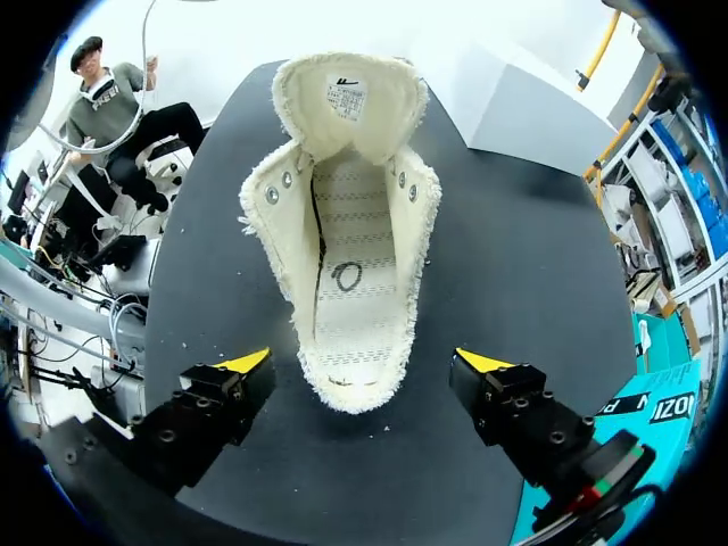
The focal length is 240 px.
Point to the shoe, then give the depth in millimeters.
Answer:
(340, 250), 196 millimeters

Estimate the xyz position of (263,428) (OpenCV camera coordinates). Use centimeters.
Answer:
(-8.0, 12.2, 14.4)

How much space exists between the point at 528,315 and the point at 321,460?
0.739ft

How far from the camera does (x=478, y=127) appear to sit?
0.243m

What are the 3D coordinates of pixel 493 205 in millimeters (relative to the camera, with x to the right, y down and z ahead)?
(146, -76, 241)

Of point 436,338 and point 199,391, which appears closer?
point 199,391

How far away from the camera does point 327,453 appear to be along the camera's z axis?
5.57 inches

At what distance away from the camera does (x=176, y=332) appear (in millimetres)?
165

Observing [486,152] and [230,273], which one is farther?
[486,152]

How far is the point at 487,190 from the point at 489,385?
24.8 cm

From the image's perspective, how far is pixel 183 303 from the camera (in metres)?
0.176

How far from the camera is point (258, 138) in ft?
0.852

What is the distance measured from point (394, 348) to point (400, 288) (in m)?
0.036

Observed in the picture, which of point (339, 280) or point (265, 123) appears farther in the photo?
point (265, 123)

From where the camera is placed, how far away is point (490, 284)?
8.02 inches

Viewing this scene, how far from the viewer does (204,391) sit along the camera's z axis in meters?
0.061

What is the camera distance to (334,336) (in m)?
0.169

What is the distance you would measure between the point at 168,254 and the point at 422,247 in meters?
0.252
